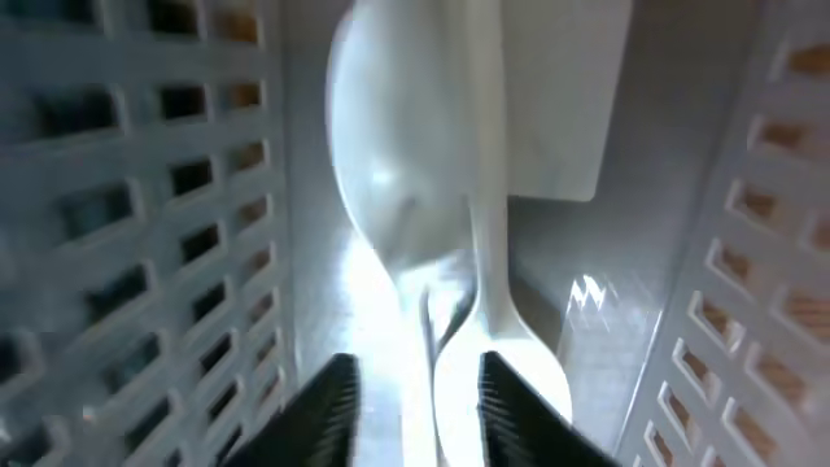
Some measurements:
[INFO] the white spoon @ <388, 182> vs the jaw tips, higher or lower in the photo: Higher.
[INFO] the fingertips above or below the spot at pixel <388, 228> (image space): Below.
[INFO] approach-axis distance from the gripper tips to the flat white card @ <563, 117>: 3.0 centimetres.
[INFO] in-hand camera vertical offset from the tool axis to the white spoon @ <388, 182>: Up by 3.8 centimetres.
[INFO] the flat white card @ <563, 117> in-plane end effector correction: Right by 3.6 centimetres; up by 5.4 centimetres.
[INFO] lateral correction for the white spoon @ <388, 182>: Left by 0.6 centimetres.
